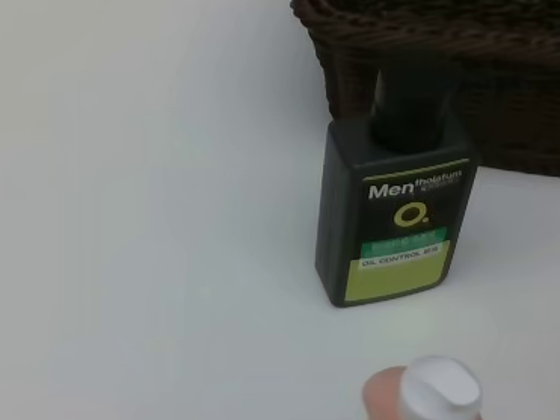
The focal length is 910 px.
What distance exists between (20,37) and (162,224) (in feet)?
0.729

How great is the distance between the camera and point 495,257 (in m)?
0.558

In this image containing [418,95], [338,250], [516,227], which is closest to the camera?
[418,95]

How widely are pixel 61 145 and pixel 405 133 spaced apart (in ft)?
0.870

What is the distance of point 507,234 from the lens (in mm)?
571

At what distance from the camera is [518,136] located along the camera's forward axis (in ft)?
1.913

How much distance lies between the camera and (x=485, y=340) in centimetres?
51.5

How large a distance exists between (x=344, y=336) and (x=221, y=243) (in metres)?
0.099

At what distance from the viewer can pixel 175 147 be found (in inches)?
24.30

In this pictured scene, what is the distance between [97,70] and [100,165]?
99 mm

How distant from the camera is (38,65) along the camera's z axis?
0.672 metres

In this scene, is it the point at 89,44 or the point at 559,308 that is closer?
the point at 559,308

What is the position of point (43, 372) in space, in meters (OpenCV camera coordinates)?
(-0.129, 0.088, 0.492)

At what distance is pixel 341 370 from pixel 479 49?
0.191m

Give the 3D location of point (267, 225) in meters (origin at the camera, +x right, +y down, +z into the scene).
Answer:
(-0.008, 0.010, 0.570)

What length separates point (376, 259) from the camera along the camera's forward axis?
503mm

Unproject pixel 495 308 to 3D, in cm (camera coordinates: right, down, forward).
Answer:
(12.4, 5.7, 53.1)

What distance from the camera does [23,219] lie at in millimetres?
569

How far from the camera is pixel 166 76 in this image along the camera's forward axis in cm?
66.7

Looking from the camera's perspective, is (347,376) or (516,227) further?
(516,227)

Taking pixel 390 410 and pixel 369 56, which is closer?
pixel 390 410

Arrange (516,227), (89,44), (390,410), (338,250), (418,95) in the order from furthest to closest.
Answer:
(89,44) → (516,227) → (338,250) → (418,95) → (390,410)

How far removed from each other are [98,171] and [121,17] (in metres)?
0.168
